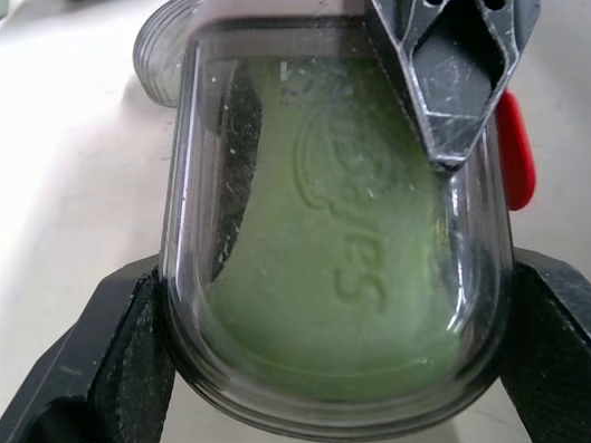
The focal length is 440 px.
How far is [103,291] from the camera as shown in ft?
0.236

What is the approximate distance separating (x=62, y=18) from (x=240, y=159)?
28.8 cm

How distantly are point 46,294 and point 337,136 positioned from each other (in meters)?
0.126

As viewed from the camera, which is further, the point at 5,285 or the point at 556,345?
the point at 5,285

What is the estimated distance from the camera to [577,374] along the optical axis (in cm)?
6.3

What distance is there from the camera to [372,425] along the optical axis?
0.231 ft

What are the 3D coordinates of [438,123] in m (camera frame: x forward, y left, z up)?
(0.073, -0.024, 0.016)

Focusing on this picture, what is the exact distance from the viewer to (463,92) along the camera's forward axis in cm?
7.1

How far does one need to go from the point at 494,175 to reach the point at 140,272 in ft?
0.215

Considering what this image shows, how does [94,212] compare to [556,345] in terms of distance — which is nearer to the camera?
[556,345]

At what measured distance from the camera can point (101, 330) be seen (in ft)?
0.206

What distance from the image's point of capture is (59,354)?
60 mm

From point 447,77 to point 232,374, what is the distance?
0.196ft

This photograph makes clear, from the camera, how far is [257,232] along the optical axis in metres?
0.076

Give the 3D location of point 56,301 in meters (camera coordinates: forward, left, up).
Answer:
(0.147, 0.082, -0.028)

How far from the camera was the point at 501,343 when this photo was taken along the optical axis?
0.244ft

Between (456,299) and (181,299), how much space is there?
0.047 m

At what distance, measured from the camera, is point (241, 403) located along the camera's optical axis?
72 millimetres

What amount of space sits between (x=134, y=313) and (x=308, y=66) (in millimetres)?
53

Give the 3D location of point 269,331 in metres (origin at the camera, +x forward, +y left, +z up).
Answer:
(0.072, 0.004, -0.018)
